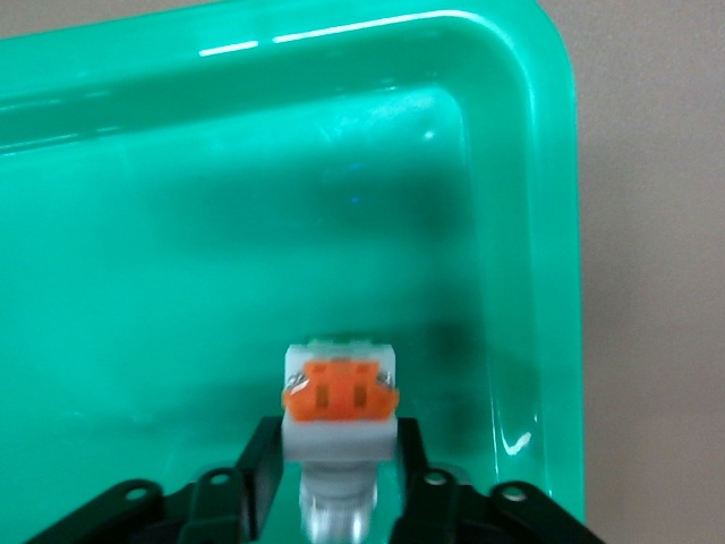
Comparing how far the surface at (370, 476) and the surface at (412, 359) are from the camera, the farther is the surface at (412, 359).
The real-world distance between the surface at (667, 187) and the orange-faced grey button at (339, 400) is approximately 13.4 centimetres.
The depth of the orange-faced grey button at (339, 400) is 14.1 centimetres.
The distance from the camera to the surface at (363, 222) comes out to 15.5 centimetres.
